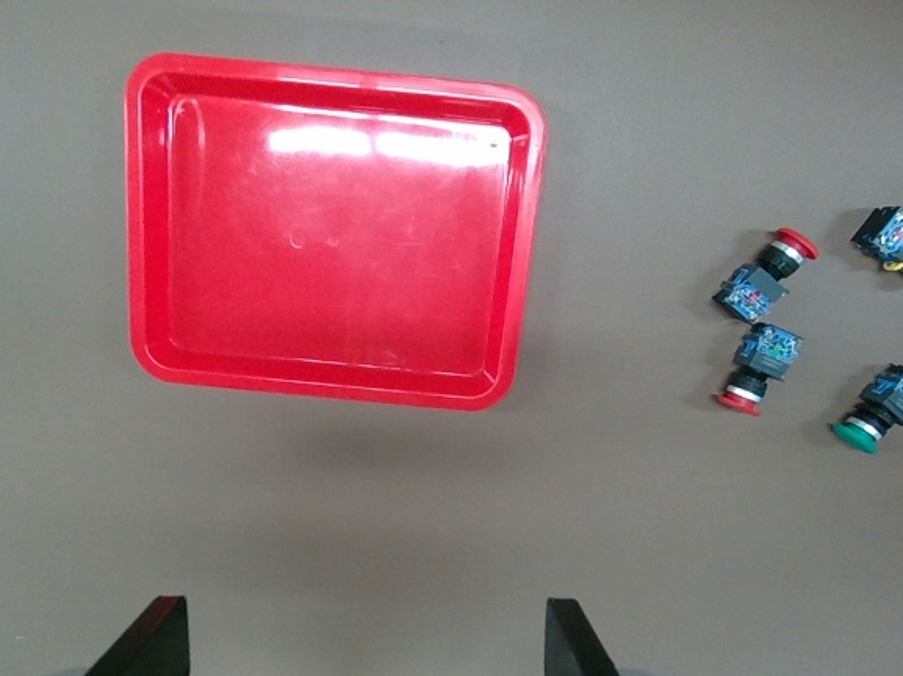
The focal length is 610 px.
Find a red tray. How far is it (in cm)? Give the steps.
Location: (330, 222)
Endpoints: (128, 213), (529, 251)
Apparent span = √((529 - 128)² + (251 - 213)²) = 403 px
Real span ≈ 32.9 cm
Distance from the camera = focal length · real span / apparent span = 610 · 32.9 / 403 = 49.8 cm
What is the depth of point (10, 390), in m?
0.568
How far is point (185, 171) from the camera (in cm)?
51.3
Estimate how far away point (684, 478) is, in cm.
57.6
